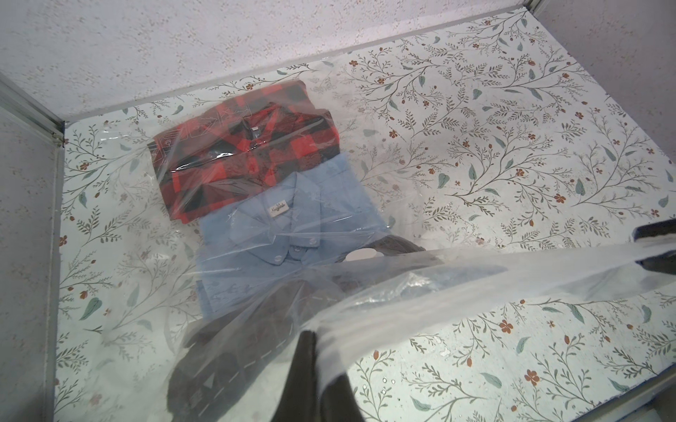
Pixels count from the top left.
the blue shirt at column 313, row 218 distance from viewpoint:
40 centimeters
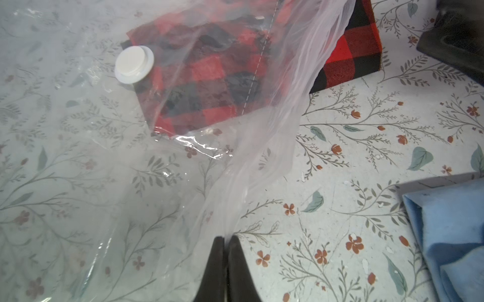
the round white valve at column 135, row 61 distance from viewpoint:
23 centimeters
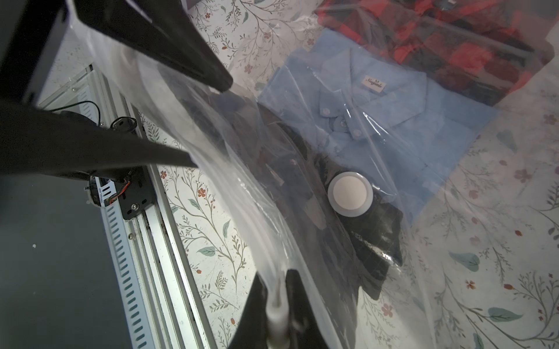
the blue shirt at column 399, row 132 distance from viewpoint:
28 centimeters
